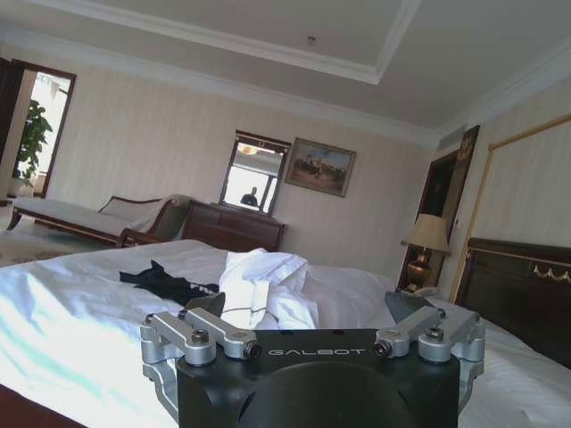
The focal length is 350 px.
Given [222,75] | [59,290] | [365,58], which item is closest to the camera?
[59,290]

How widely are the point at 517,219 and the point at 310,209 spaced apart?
8.175 feet

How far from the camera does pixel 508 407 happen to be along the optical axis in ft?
3.537

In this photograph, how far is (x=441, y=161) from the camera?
12.936 feet

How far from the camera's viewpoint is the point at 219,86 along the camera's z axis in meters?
4.484

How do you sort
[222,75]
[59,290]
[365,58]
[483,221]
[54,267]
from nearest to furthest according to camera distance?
[59,290] → [54,267] → [483,221] → [365,58] → [222,75]

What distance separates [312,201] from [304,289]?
3.177 m

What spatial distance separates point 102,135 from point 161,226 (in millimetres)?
1682

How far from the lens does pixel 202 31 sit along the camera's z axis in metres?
3.493

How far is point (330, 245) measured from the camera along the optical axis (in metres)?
4.419

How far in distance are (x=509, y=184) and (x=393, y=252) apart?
2.061 meters

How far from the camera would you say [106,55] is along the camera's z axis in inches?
178.85

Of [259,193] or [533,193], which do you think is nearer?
[533,193]

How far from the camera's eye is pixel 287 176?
4.437 meters

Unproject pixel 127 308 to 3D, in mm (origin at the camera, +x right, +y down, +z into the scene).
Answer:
(-458, 262, 1011)

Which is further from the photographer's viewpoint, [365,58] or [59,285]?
[365,58]

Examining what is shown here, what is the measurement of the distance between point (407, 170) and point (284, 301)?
12.415 feet

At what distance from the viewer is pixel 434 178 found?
418.0cm

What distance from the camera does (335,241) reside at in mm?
4416

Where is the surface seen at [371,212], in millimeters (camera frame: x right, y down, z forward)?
(1067, -69, 4394)

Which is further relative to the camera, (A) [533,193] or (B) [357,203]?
(B) [357,203]

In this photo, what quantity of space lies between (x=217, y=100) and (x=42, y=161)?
115.77 inches

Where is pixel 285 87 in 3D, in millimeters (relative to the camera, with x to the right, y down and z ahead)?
(-1, -1558, 4199)
